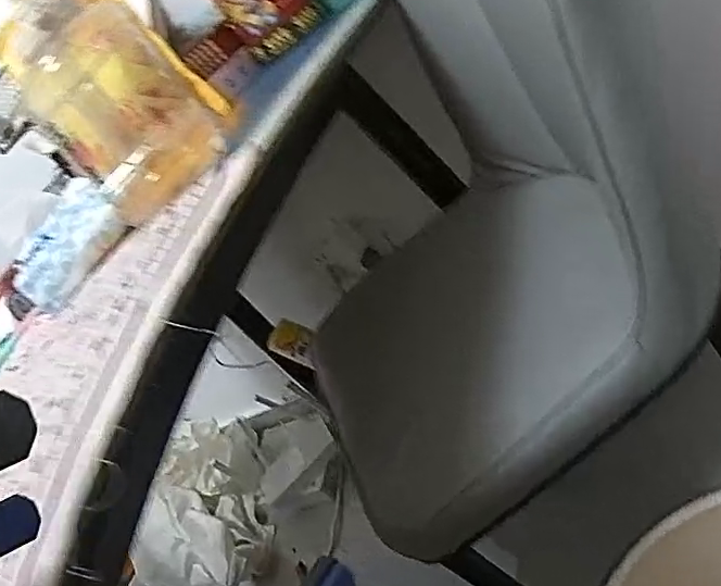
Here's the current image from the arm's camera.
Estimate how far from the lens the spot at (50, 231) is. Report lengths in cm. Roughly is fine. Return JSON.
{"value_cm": 64}

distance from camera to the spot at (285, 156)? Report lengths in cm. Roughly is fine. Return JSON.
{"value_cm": 52}

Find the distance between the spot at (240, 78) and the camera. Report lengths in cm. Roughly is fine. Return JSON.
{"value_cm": 82}

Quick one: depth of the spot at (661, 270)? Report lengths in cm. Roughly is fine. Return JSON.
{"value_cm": 52}

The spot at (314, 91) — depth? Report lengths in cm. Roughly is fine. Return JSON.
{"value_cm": 58}

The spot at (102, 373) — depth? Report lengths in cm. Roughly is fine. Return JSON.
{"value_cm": 38}

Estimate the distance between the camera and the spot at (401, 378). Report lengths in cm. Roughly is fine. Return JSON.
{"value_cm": 73}

